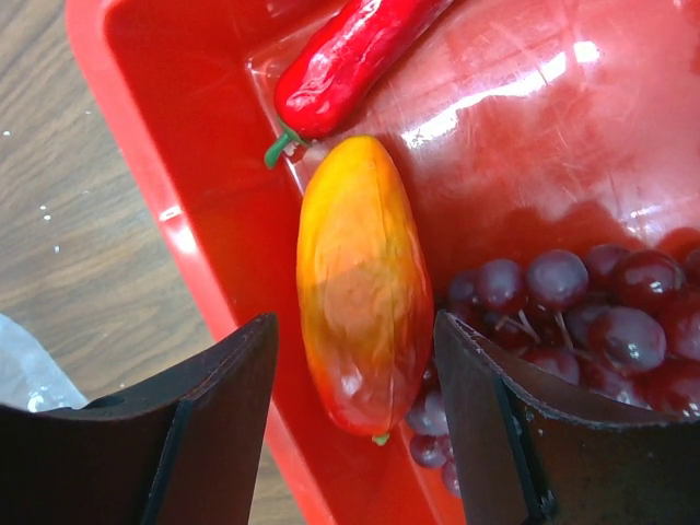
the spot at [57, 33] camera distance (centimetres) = 21.9
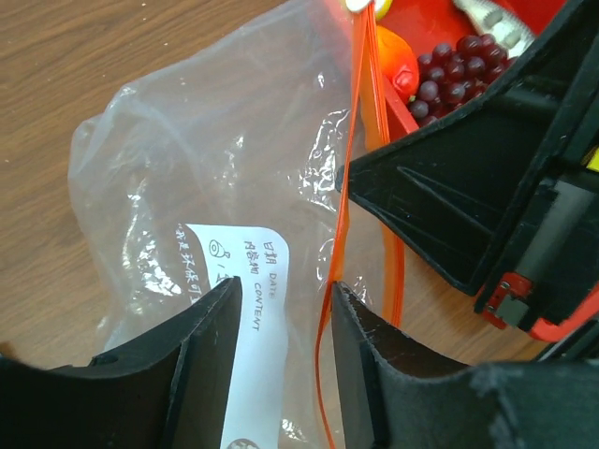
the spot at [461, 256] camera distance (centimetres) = 12.9
